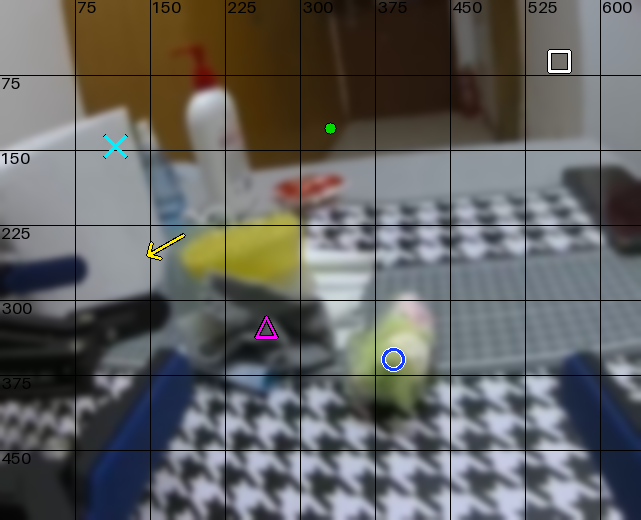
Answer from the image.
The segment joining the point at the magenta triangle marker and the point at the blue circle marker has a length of 8.3 cm.
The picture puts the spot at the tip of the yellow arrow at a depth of 38.2 cm.
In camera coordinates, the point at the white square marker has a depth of 125.1 cm.
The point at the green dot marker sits 331.8 cm from the camera.
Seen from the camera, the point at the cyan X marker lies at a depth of 34.1 cm.
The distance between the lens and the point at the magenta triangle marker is 25.2 cm.
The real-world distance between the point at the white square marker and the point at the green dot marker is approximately 222.3 cm.
